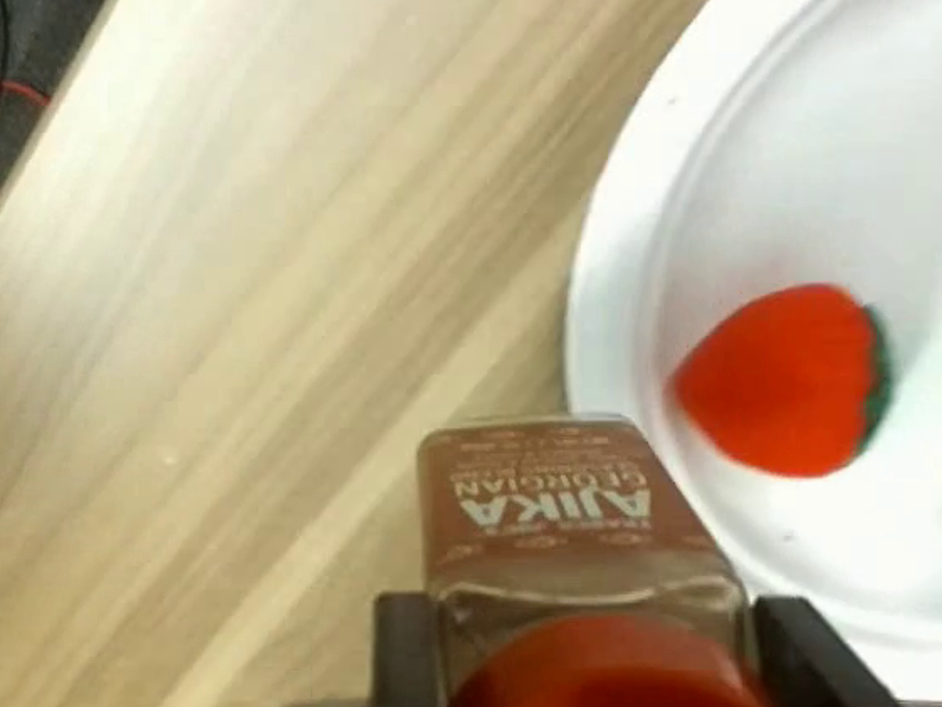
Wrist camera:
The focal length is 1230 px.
Operator: How wide is the red strawberry at 788,378 where the fingers would close on it (cm)? Say it as you would aloud.
Robot: five centimetres
Operator: Next, the distance between the red strawberry at 788,378 and the white plate at 635,277. I need it in cm. Say it as you would aloud.
Robot: five centimetres
